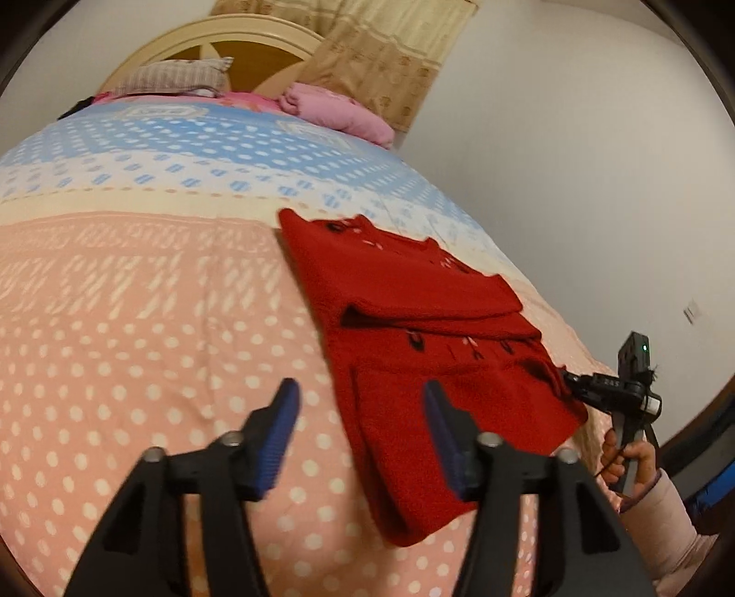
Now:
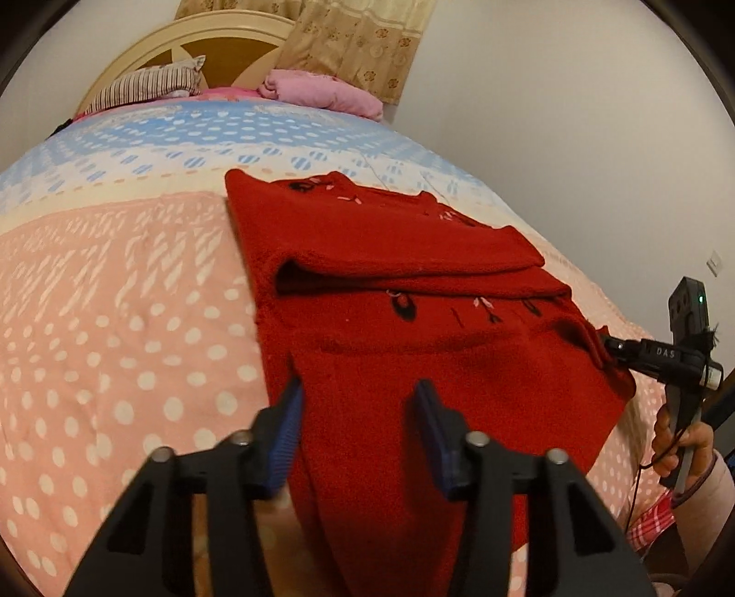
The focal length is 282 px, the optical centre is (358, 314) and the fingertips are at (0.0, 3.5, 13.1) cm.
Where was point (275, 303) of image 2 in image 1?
[340, 333]
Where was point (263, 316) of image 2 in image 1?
[333, 341]
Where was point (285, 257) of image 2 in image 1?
[348, 303]
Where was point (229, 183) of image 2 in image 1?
[284, 222]
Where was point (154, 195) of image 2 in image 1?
[210, 215]
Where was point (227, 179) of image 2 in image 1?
[281, 217]
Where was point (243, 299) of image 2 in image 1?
[308, 326]
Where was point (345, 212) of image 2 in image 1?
[377, 262]
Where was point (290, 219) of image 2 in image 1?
[340, 266]
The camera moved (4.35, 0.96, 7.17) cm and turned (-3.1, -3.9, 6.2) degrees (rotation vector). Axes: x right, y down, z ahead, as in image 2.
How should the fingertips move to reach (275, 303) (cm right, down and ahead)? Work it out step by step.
Match in image 1: (340, 333)
Lens distortion: small
With the camera's turn undone = (340, 333) rotated by (3.1, 3.9, -6.2) degrees = (361, 319)
Disparity in x = 361 - 275 = 86 px
Pixels from centre = 361 - 358 = 3 px
Depth = (focal length · move right - pixels from centre · move ahead) / disparity = (282 · 4.35 - 3 · 7.17) / 86 = (1226.7 - 21.51) / 86 = 1205.19 / 86 = 14.0 cm
Right of the camera ≈ -4.3 cm
Down from the camera ≈ -0.5 cm
Offset = (right, down, depth) - fingertips = (-4.3, -0.5, 14.0) - (0.0, 3.5, 13.1) = (-4.3, -4.0, 0.9) cm
Between the fingers? no
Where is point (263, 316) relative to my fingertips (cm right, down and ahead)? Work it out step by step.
Match in image 1: (333, 341)
Lens distortion: small
With the camera's turn undone = (333, 341) rotated by (3.1, 3.9, -6.2) degrees = (355, 327)
Disparity in x = 355 - 263 = 92 px
Pixels from centre = 355 - 358 = -3 px
Depth = (focal length · move right - pixels from centre · move ahead) / disparity = (282 · 4.35 - (-3) · 7.17) / 92 = (1226.7 - (-21.51)) / 92 = 1248.21 / 92 = 13.6 cm
Right of the camera = (x - centre x) · depth / focal length = (263 - 358) · 13.6 / 282 = -4.6 cm
Down from the camera = (y - centre y) · depth / focal length = (316 - 314) · 13.6 / 282 = 0.1 cm
Offset = (right, down, depth) - fingertips = (-4.6, 0.1, 13.6) - (0.0, 3.5, 13.1) = (-4.6, -3.4, 0.5) cm
Between the fingers? no
